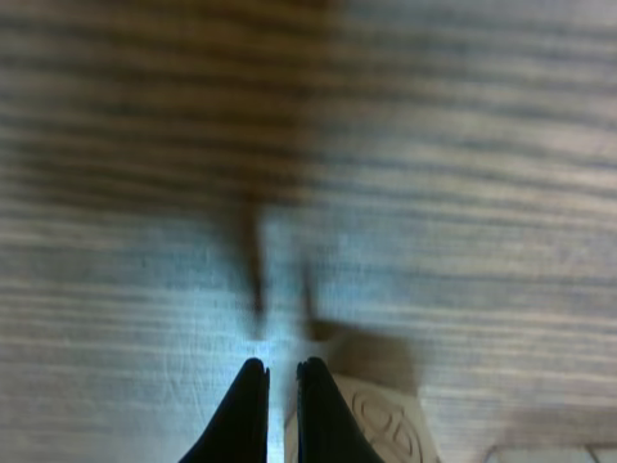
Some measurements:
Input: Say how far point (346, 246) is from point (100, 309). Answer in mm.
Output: 59
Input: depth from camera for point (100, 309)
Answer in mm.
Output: 95
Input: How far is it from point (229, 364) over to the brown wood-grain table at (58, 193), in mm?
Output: 58
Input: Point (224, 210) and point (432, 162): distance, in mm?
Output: 41
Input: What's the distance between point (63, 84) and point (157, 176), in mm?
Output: 22
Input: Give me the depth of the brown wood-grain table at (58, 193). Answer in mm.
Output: 78
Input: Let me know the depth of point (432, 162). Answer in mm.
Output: 81
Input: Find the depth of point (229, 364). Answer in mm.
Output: 107
